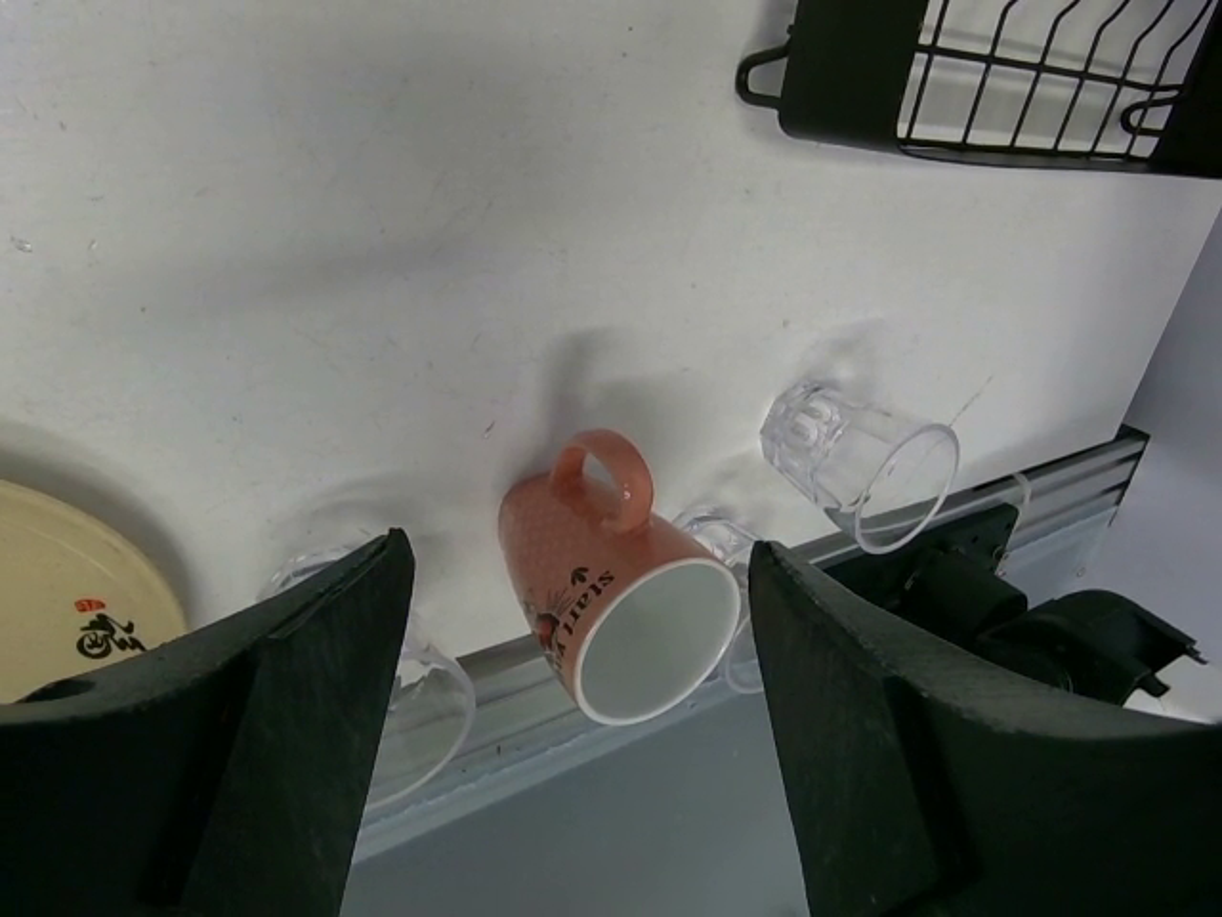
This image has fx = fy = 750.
Longest visible extent of the mug @ (625, 574)? Report lengths in mm. around 100 millimeters
The mug @ (625, 574) width? Report lengths in mm. About 60 millimeters, judging by the image.
How far is the dish rack from where the picture was taken? Report lengths in mm. That's 353 millimeters.
From the camera, how far is the mug @ (625, 574)? Report lengths in mm. 236 millimeters, roughly.
